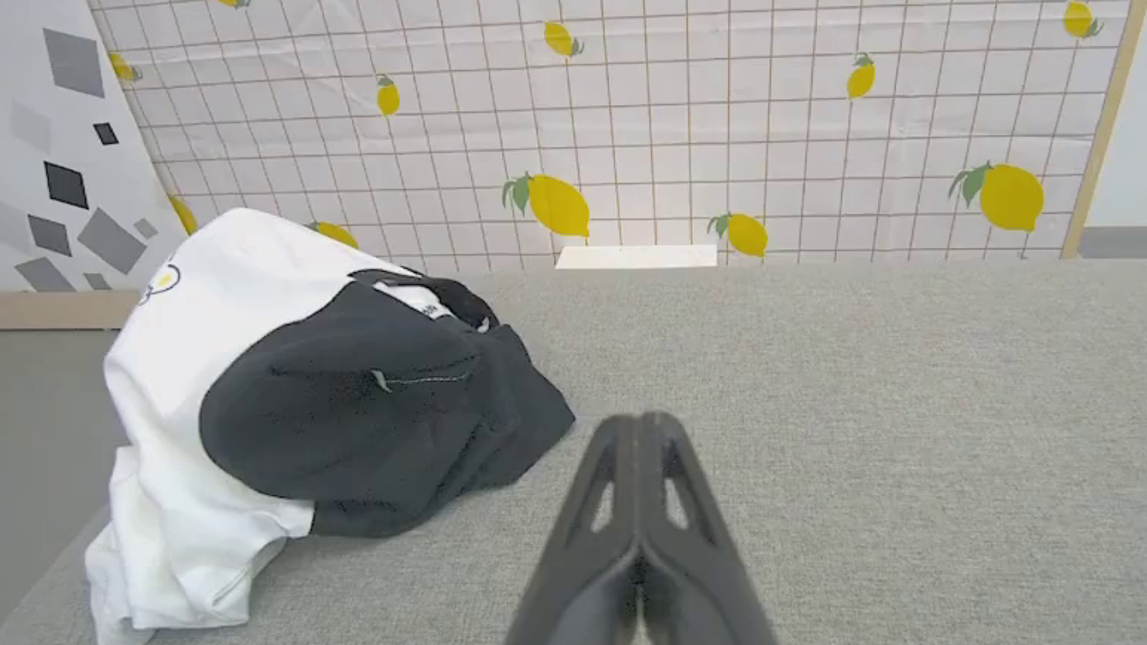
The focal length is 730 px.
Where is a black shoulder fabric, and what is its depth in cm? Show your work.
Location: (385, 409)
Opposite edges: (315, 313), (437, 508)
Apparent size = √((437 − 315)² + (508 − 313)²) = 230 px
True size ≈ 9.4 cm
Depth = focal length × true size / apparent size = 730 × 9.4 / 230 = 29.8 cm
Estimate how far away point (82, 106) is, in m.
0.963
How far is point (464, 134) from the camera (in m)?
0.940
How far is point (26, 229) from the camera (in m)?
1.097
